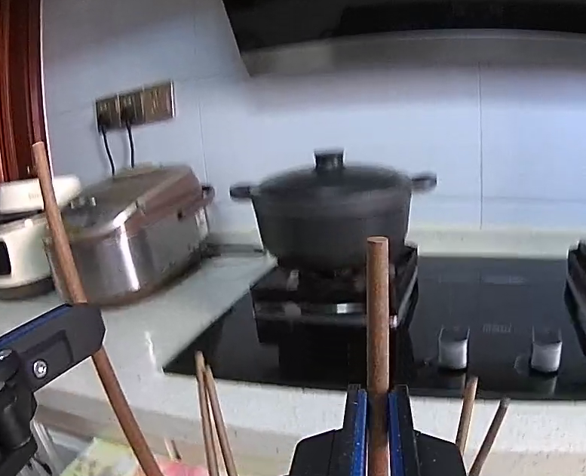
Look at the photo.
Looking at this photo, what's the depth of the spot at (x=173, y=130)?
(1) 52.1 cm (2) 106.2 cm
2
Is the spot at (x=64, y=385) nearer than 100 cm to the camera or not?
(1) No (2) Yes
2
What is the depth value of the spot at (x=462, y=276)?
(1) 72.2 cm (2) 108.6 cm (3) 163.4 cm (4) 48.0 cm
1
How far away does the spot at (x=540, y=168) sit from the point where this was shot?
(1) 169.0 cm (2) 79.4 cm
2
